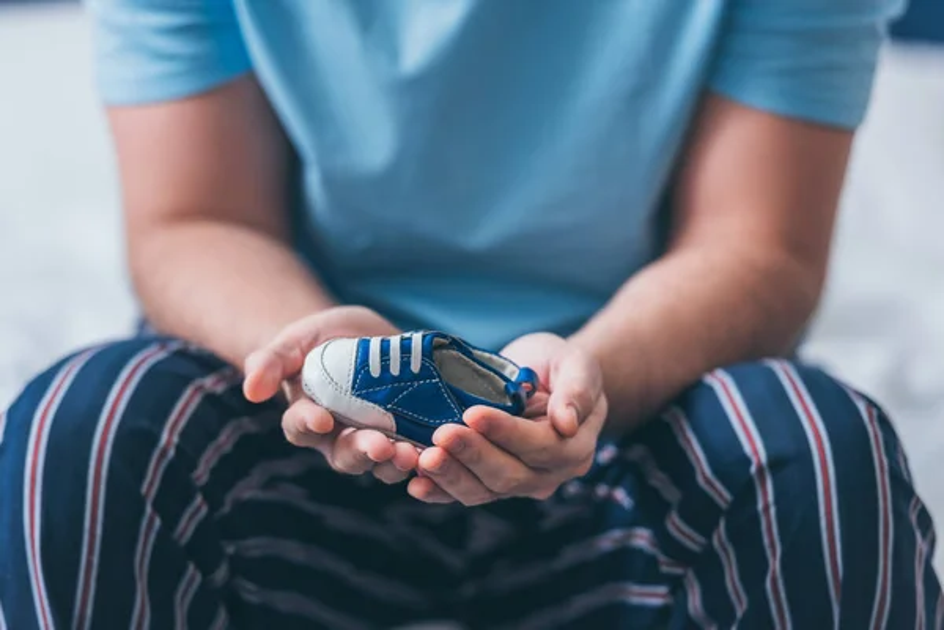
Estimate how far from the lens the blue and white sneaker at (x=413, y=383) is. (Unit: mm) ~922 mm
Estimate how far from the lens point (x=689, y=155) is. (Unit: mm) ~1147 mm
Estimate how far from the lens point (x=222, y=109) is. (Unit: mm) ~1142 mm
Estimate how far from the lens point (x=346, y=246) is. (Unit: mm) ~1156 mm
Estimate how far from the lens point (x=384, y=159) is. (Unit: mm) ~1112 mm
